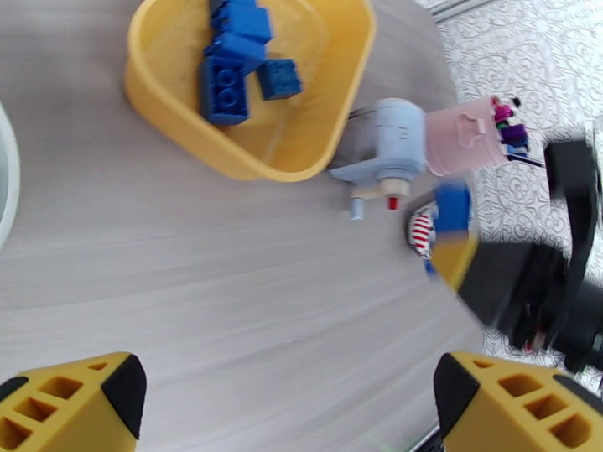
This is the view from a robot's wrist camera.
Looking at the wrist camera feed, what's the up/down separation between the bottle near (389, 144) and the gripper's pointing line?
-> up 0.7 cm
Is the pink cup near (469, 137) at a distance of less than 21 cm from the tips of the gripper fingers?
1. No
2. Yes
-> 1.
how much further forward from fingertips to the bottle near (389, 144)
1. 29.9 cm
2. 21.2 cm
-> 2.
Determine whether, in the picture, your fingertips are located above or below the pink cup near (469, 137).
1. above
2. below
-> 2.
